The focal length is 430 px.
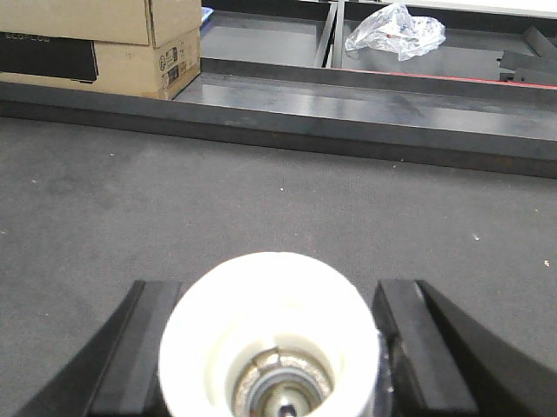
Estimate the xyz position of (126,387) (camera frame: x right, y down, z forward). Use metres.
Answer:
(-0.027, 0.034, 0.076)

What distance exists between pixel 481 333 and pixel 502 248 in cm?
62.9

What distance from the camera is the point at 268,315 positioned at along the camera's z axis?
112 mm

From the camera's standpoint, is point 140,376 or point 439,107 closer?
point 140,376

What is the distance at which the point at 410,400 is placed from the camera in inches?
3.11

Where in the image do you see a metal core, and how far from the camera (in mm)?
(271, 363), 106 mm

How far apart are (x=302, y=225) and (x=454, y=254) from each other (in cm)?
22.5

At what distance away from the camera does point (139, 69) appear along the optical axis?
0.793 metres

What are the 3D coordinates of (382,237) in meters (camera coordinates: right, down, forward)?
(0.157, 0.065, 0.648)

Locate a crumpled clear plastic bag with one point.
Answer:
(396, 29)

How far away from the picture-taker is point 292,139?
82.5 centimetres

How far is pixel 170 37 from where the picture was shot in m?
0.820

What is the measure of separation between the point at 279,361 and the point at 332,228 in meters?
0.561

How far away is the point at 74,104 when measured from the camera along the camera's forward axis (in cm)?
84.6

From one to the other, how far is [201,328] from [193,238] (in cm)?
55.0

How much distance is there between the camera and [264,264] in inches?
4.53

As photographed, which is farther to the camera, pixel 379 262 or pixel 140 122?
pixel 140 122

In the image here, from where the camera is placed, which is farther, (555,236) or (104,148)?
(104,148)

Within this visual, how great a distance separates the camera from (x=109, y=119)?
2.820ft
